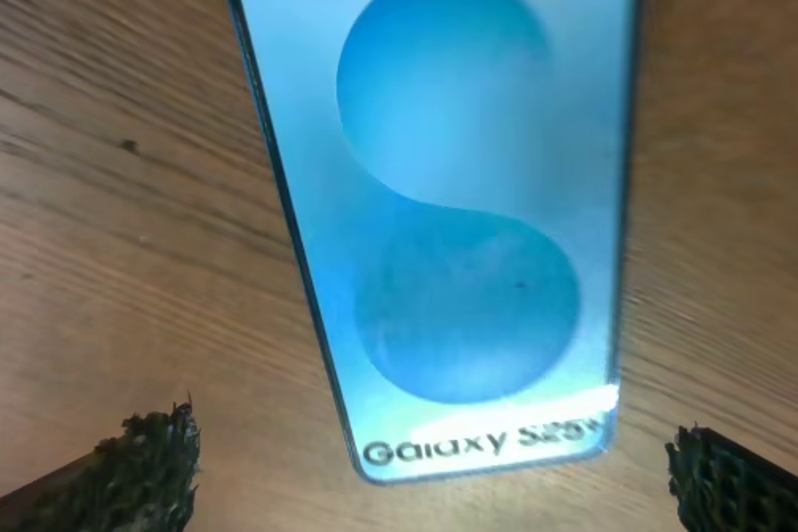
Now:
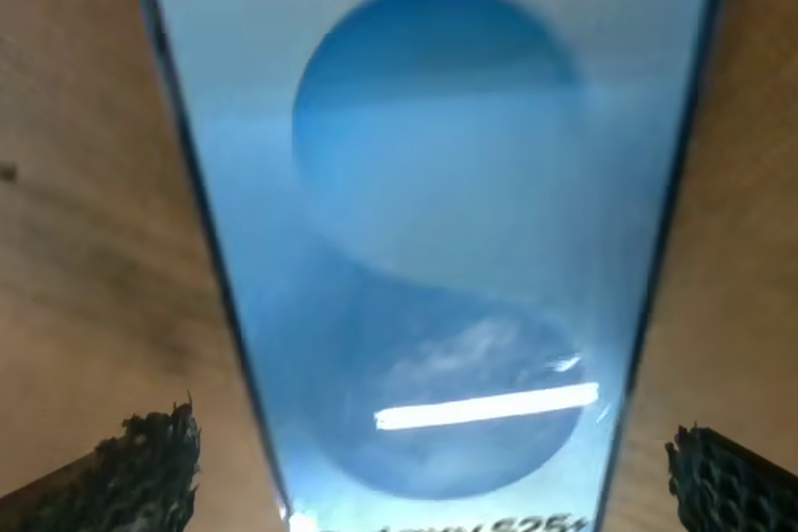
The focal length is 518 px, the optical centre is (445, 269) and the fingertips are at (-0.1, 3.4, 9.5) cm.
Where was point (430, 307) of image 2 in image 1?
[449, 229]
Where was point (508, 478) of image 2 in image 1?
[527, 379]
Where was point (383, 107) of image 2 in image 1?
[403, 67]
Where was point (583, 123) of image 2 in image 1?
[550, 69]
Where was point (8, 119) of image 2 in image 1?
[131, 105]
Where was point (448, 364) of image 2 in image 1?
[467, 278]
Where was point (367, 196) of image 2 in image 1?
[395, 139]
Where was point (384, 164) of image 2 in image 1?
[406, 112]
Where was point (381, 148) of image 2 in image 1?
[403, 100]
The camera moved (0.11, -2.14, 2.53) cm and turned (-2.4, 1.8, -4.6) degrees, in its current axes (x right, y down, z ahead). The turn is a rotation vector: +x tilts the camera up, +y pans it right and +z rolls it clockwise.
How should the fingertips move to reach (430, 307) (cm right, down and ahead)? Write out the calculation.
In image 1: (449, 229)
Lens distortion: small
Without the rotation = (449, 229) rotated by (2.4, -1.8, 4.6) degrees = (437, 207)
Shift in y = 207 - 307 = -100 px
Pixels from centre = 207 - 269 = -62 px
Depth = (focal length * move down - pixels from centre * move ahead) / shift = (518 * (-2.14) - (-62) * 2.53) / (-100) = (-1108.52 - (-156.86)) / (-100) = -951.66 / (-100) = 9.5 cm
Right of the camera = (x - centre x) * depth / focal length = (430 - 445) * 9.5 / 518 = -0.3 cm
Down from the camera = (y - centre y) * depth / focal length = (307 - 269) * 9.5 / 518 = 0.7 cm
Offset = (right, down, depth) - fingertips = (-0.3, 0.7, 9.5) - (-0.1, 3.4, 9.5) = (-0.2, -2.7, 0.0) cm
Between the fingers? no
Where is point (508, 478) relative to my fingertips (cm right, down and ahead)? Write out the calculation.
In image 1: (527, 379)
Lens distortion: small
Without the rotation = (527, 379) rotated by (2.4, -1.8, 4.6) degrees = (502, 362)
Shift in y = 362 - 478 = -116 px
Pixels from centre = 362 - 269 = 93 px
Depth = (focal length * move down - pixels from centre * move ahead) / shift = (518 * (-2.14) - 93 * 2.53) / (-116) = (-1108.52 - 235.29) / (-116) = -1343.81 / (-116) = 11.6 cm
Right of the camera = (x - centre x) * depth / focal length = (508 - 445) * 11.6 / 518 = 1.4 cm
Down from the camera = (y - centre y) * depth / focal length = (478 - 269) * 11.6 / 518 = 4.7 cm
Offset = (right, down, depth) - fingertips = (1.4, 4.7, 11.6) - (-0.1, 3.4, 9.5) = (1.5, 1.3, 2.1) cm
Between the fingers? no
